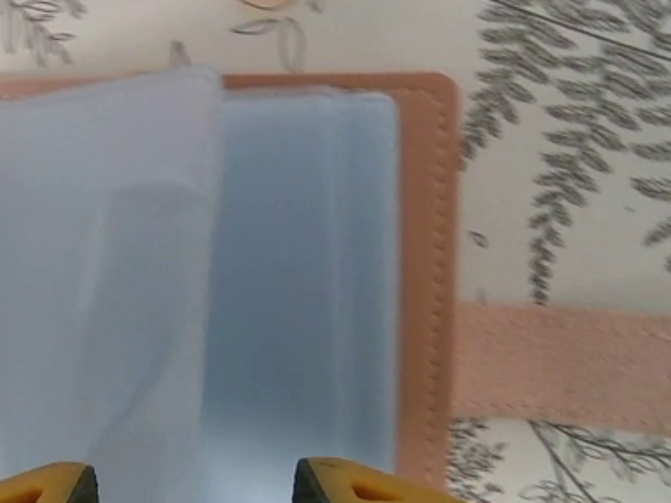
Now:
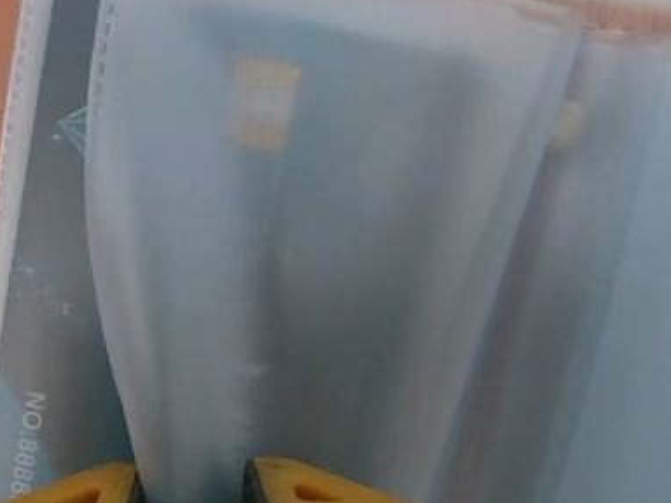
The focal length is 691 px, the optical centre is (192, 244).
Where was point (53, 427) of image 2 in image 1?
out of view
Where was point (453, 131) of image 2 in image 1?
out of view
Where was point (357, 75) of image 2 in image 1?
out of view
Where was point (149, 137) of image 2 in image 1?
out of view
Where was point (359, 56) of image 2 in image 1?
out of view
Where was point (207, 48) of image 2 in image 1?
out of view
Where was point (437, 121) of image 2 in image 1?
out of view
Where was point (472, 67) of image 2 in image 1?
out of view
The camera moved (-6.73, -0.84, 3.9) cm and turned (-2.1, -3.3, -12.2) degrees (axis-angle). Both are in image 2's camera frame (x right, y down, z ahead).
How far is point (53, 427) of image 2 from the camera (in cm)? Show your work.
Match in image 1: out of view, so can't triangulate
Depth: about 9.7 cm
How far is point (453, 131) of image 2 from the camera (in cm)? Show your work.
Match in image 1: out of view, so can't triangulate
Depth: about 8.5 cm
